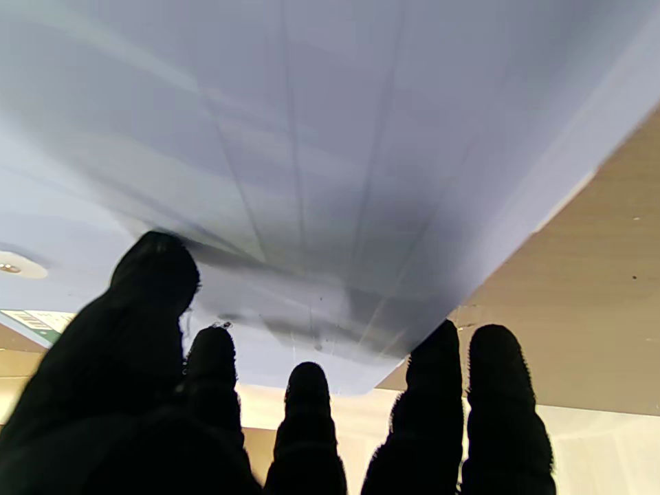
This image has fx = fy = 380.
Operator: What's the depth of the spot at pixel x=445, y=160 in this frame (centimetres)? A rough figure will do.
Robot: 7 centimeters
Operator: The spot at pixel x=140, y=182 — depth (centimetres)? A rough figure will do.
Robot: 9 centimeters
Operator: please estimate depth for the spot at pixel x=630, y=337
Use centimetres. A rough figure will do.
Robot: 19 centimeters
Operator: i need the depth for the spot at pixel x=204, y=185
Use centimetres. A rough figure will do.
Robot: 9 centimeters
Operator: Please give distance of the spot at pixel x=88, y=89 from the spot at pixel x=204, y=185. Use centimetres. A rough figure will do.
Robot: 3 centimeters
